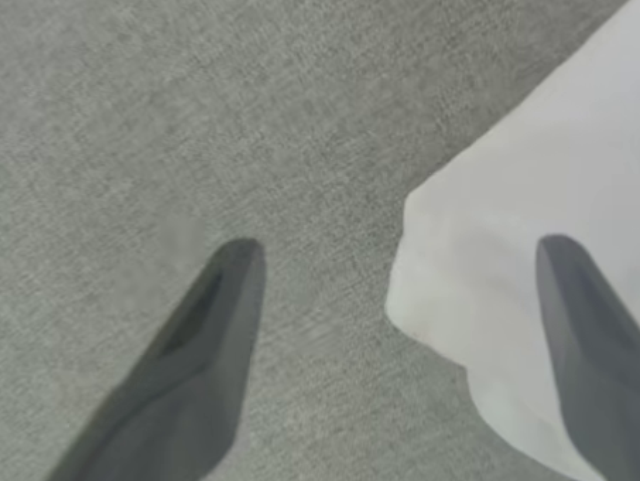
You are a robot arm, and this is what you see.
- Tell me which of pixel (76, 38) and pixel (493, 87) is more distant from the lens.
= pixel (76, 38)
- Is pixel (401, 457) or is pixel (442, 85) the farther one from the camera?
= pixel (401, 457)
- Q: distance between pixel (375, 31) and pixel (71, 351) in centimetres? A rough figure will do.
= 11
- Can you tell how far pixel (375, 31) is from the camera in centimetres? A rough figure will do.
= 15
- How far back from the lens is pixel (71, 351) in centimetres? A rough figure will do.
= 19
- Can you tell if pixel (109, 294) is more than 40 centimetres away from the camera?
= No
